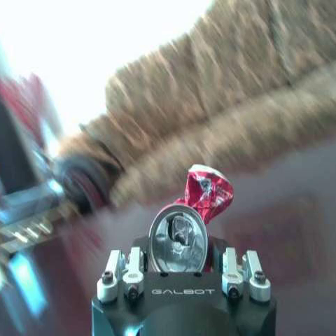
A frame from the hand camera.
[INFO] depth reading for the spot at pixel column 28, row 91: 2.1 metres
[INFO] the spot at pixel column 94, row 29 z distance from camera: 1.9 metres
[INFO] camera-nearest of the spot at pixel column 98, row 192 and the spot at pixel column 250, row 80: The spot at pixel column 98, row 192
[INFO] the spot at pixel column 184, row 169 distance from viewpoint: 1.1 metres
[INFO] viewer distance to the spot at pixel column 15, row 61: 2.2 metres
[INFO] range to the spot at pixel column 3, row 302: 0.6 metres
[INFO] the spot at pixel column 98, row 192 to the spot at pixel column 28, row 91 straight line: 1.4 metres
